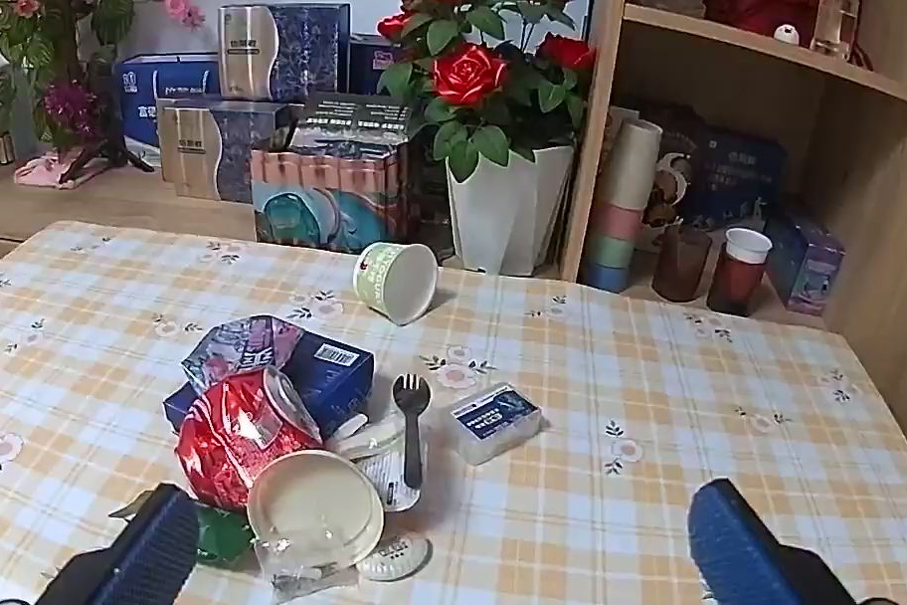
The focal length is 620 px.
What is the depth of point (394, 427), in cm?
45.6
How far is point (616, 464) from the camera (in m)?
0.508
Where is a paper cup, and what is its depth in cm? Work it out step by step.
Location: (397, 277)
Edges: (353, 282), (435, 285)
Size in pixels = sqrt((435 - 353)**2 + (285 - 282)**2) = 82 px
Physical size ~ 9.2 cm
Distance = focal length * physical size / size in pixels = 620 * 9.2 / 82 = 69.6 cm
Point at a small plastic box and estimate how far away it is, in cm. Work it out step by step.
Location: (496, 420)
Edges: (479, 394), (509, 449)
Size in pixels = sqrt((509 - 479)**2 + (449 - 394)**2) = 63 px
Physical size ~ 5.5 cm
Distance = focal length * physical size / size in pixels = 620 * 5.5 / 63 = 54.1 cm
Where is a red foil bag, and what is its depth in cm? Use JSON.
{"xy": [248, 420], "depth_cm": 41.2}
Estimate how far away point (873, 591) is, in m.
0.382
